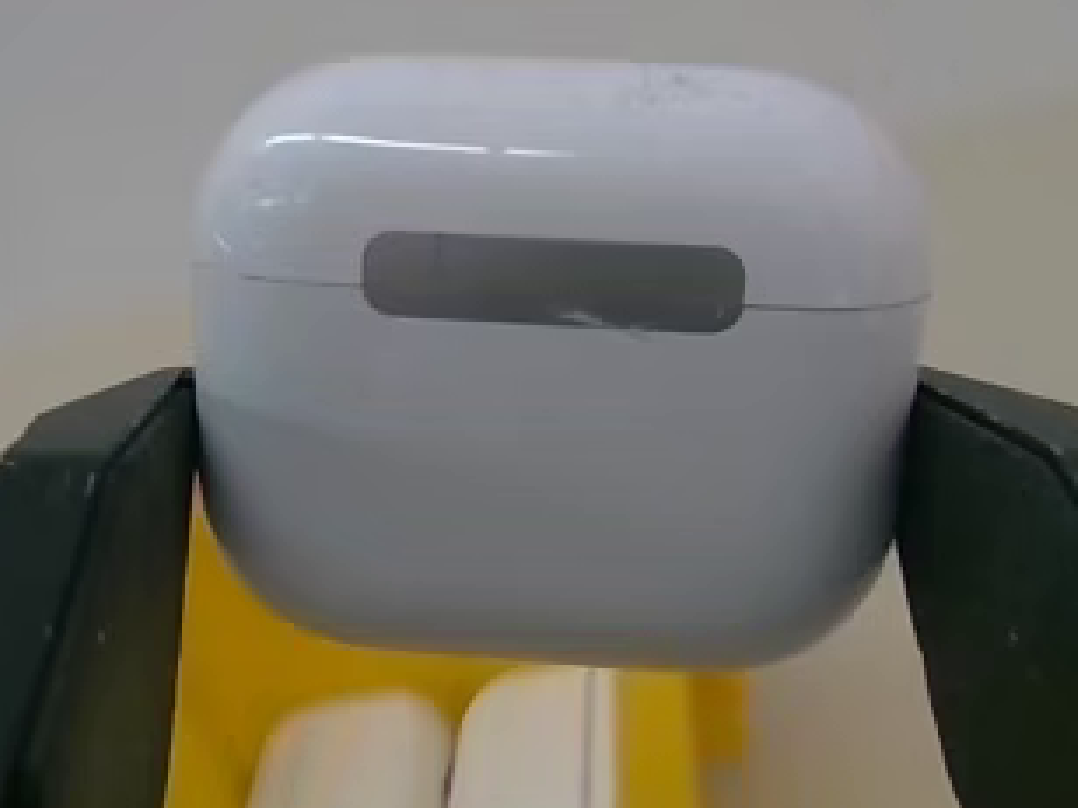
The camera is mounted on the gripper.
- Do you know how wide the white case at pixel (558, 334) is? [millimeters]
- 47mm
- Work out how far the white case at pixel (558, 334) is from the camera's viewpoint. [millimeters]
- 88mm
